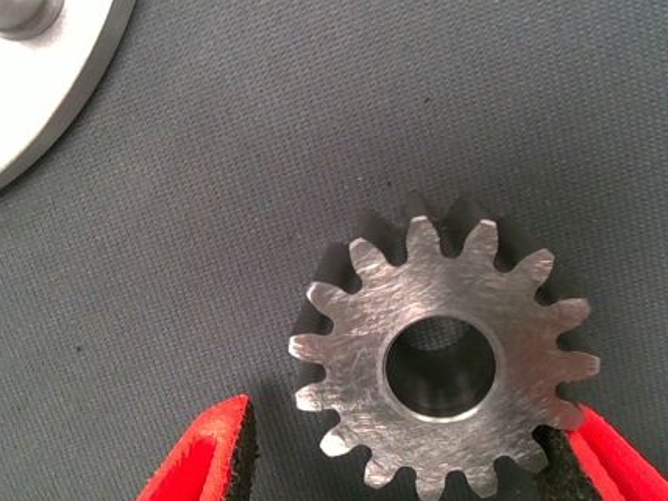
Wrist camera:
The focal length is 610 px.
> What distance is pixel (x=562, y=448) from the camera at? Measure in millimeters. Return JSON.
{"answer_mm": 78}
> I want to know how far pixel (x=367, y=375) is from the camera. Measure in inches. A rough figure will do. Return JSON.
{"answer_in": 3}
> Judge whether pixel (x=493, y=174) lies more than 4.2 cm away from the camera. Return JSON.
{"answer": true}
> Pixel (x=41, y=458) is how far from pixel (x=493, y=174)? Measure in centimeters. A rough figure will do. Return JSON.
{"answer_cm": 10}
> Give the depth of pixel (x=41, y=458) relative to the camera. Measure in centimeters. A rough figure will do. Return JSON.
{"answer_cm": 12}
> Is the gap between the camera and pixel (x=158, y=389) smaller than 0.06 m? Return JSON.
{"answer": false}
